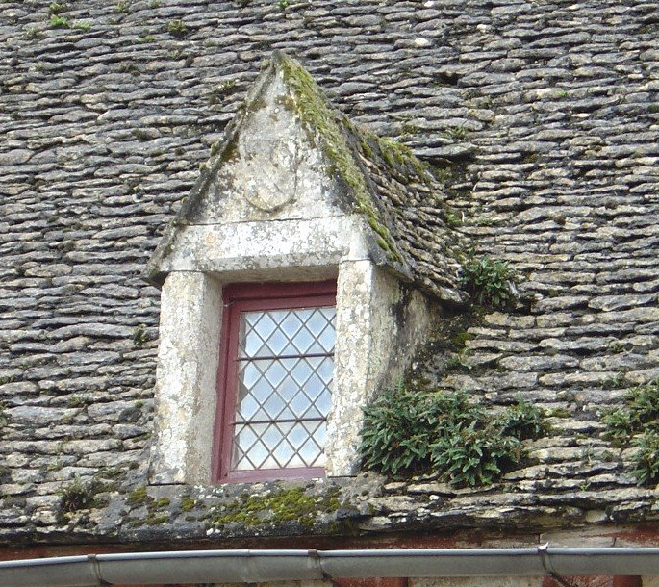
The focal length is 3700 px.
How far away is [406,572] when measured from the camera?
1500 centimetres

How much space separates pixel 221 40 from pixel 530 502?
6920 millimetres

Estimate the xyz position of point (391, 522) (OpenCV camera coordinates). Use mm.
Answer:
(250, 929, 15050)

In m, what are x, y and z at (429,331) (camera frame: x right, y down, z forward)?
(0.46, 0.17, 16.94)

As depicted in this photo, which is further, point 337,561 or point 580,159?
point 580,159

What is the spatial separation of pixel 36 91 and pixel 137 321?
145 inches

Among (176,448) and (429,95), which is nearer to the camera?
(176,448)

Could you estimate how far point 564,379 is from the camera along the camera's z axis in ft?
52.2

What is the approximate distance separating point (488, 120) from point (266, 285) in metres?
2.27

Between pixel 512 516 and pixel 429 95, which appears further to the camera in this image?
pixel 429 95

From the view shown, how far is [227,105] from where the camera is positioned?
20.2 metres

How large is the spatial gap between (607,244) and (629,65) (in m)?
2.21

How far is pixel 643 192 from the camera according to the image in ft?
58.0

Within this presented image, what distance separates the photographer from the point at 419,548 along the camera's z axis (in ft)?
50.3

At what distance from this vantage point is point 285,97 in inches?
683

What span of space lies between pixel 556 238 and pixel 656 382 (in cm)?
221

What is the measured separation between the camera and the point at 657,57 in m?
19.2

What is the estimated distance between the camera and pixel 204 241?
17058mm

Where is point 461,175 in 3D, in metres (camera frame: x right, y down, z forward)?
(0.66, -0.59, 18.59)

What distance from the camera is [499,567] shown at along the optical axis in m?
14.7

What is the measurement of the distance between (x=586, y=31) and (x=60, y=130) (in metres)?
3.01
